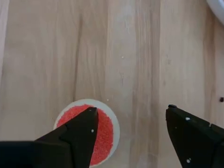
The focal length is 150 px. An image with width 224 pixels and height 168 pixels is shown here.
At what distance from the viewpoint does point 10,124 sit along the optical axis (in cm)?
12.8

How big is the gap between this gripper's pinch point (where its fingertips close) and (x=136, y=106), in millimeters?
15

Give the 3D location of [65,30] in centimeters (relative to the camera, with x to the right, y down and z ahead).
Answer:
(-3.9, -4.6, 13.2)

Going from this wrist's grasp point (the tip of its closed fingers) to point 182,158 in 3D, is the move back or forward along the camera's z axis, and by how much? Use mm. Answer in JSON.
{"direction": "back", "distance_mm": 26}

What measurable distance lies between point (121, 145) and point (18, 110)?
90 millimetres

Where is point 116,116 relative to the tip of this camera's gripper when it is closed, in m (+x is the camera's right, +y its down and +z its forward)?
(-0.010, 0.007, 0.015)

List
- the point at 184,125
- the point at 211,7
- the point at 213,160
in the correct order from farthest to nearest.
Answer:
the point at 211,7
the point at 184,125
the point at 213,160

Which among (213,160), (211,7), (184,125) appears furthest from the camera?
(211,7)

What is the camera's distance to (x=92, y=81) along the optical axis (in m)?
0.13

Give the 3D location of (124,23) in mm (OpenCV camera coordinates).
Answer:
(11, -52, 130)

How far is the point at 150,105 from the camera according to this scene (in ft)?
0.40

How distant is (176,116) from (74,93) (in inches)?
3.15

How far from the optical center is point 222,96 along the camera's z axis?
11.9 cm

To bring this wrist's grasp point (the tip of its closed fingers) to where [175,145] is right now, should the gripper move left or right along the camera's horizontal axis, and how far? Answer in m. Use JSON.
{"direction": "right", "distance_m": 0.024}

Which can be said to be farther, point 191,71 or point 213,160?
point 191,71

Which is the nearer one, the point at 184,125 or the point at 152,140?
the point at 184,125

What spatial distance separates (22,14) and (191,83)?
0.514ft

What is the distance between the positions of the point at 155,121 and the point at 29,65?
115mm

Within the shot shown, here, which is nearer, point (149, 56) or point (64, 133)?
point (64, 133)

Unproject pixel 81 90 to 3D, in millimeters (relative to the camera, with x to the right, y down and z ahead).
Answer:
(-25, 6, 127)

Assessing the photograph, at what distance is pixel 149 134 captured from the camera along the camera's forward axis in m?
0.12

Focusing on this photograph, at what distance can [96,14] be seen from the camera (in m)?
0.13

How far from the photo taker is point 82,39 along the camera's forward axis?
0.13 m

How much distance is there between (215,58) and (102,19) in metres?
0.10

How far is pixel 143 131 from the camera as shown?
0.397 feet

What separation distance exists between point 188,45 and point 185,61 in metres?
0.01
